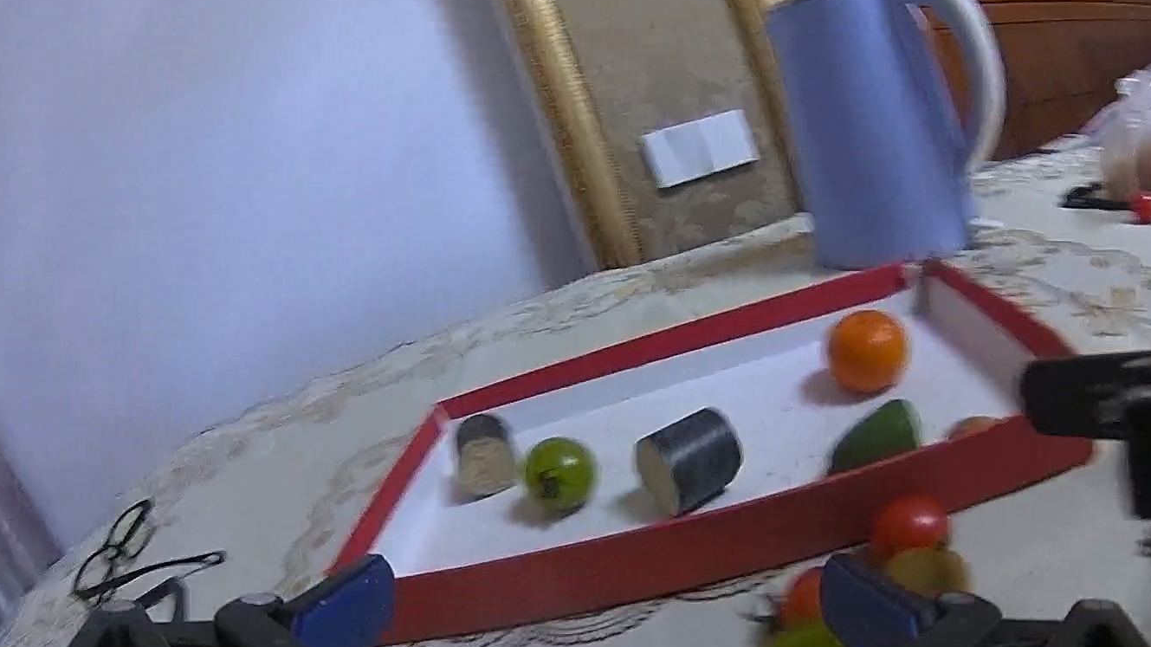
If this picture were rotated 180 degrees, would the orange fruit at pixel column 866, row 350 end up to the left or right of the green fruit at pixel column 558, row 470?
left
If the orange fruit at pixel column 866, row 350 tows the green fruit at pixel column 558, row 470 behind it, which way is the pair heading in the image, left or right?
right
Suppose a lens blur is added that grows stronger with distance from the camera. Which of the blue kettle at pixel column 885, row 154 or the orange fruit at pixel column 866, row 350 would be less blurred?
the orange fruit
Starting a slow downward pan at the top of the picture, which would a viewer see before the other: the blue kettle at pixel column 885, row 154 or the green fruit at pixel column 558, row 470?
the blue kettle
